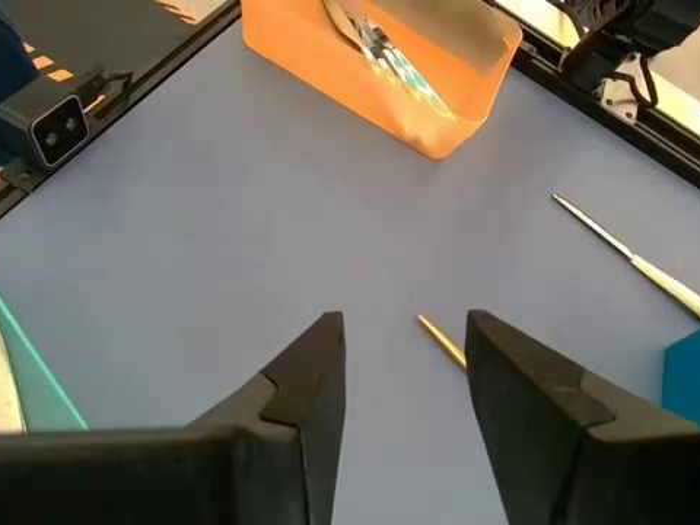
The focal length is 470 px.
(1) what depth is point (398,29) at
Solution: 539 millimetres.
(2) How far away from the viewer does point (397,139) sit?
Solution: 467 millimetres.
(3) Point (398,29) to point (317,349), how far?
Solution: 540 millimetres.
(4) Could you check which is nearer to the camera, point (559,330) or point (317,349)?
Solution: Point (317,349).
